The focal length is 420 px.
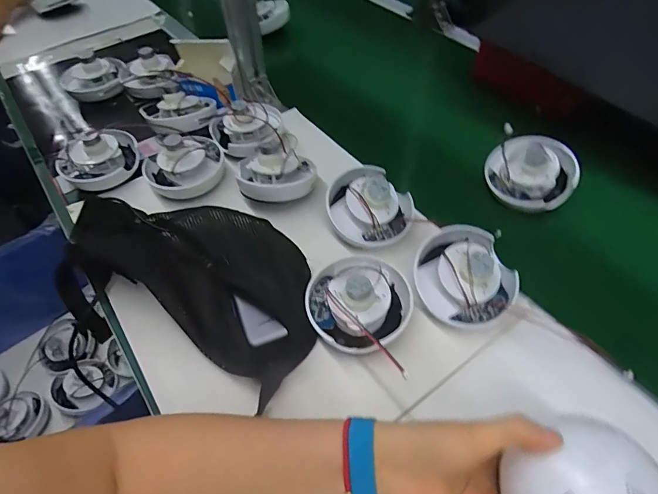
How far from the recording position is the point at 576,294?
21.27 inches

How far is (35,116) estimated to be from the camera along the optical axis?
0.704 meters

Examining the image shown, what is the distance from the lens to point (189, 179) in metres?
0.553

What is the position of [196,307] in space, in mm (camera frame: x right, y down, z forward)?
(-130, 60, 412)

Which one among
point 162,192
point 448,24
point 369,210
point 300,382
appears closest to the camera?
point 300,382

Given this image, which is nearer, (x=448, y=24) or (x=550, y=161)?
(x=550, y=161)

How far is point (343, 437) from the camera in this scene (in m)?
0.325

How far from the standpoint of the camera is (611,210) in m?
0.517

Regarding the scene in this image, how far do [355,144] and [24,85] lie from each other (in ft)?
2.058

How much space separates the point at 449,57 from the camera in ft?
2.970

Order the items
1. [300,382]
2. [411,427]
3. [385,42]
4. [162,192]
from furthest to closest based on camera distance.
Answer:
[385,42], [162,192], [300,382], [411,427]

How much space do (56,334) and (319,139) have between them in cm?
60.9

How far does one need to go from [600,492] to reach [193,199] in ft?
1.661

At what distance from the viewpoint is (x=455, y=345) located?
42.9 centimetres

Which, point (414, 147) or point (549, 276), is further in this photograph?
point (414, 147)

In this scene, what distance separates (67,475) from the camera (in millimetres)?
275

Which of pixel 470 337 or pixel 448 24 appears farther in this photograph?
pixel 448 24

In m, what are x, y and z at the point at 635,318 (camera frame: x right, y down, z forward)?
(0.378, 0.088, 0.516)

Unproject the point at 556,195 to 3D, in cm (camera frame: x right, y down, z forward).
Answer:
(28.8, -6.5, 53.0)

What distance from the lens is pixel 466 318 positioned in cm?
42.9

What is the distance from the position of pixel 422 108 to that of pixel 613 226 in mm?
540

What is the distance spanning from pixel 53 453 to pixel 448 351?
34.1 cm

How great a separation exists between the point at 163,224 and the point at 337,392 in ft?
0.888
